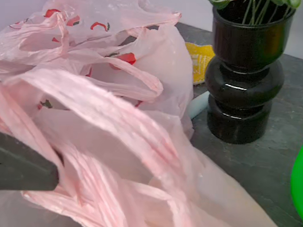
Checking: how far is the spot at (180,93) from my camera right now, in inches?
About 18.3 inches

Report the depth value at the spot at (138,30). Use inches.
About 24.0 inches

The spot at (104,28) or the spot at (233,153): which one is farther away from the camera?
The spot at (104,28)

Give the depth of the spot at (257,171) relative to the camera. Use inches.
About 16.2 inches

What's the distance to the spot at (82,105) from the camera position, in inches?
About 3.8 inches

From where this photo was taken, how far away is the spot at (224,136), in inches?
About 17.6 inches

